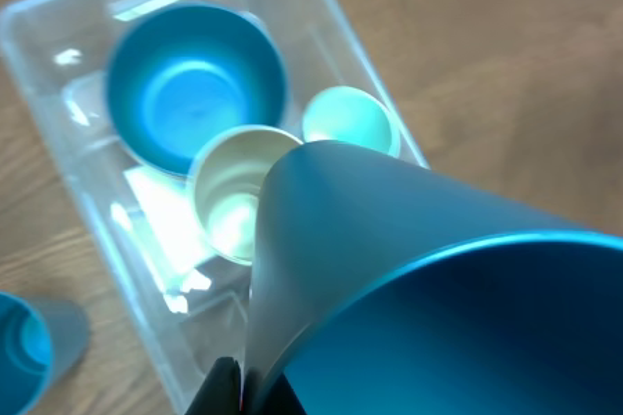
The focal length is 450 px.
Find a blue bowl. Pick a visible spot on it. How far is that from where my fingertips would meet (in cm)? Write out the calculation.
Where the fingertips would meet: at (247, 377), depth ≈ 9.5 cm
Blue bowl: at (195, 71), depth ≈ 47.7 cm
Ahead = object depth - fingertip depth = 47.7 - 9.5 = 38.2 cm
Right of the fingertips ≈ -5.8 cm
Down from the fingertips ≈ -19.0 cm
Straight-line distance = √(ahead² + right² + down²) = √(38.2² + (-5.8)² + (-19.0)²) = 43.1 cm
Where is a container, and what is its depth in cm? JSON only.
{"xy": [60, 29], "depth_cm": 39.0}
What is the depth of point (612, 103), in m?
0.576
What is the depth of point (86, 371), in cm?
45.4
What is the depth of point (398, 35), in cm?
55.3
